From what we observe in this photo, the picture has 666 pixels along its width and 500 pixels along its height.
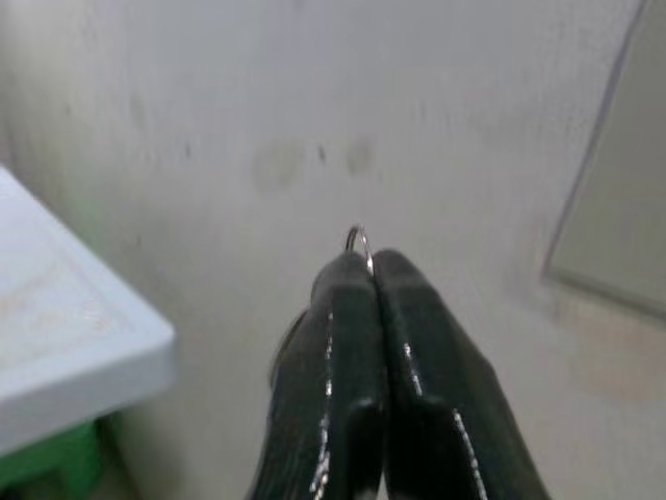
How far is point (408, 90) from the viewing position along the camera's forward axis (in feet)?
1.08

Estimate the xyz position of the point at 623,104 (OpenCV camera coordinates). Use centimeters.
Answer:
(16.0, -7.7, 22.9)

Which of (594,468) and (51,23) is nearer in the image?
(594,468)

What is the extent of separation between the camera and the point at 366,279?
8.0 cm

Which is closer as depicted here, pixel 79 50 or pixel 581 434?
pixel 581 434

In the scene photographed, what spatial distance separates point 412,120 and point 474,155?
0.06m

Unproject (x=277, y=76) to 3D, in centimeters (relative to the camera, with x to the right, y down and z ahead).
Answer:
(-5.8, -17.8, 44.1)

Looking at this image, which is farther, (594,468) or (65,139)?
(65,139)

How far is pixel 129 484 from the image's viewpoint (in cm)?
89.6

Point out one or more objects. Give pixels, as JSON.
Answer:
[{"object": "key ring", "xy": [355, 234]}]

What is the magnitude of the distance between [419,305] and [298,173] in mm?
382

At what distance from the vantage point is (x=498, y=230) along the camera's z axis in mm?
289

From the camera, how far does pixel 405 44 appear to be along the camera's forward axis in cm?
32.5

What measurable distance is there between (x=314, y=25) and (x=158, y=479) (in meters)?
0.94

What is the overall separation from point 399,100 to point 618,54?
0.15 meters

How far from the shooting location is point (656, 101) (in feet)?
0.72

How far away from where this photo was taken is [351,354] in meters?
0.06

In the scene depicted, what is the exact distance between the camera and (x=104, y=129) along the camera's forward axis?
34.73 inches
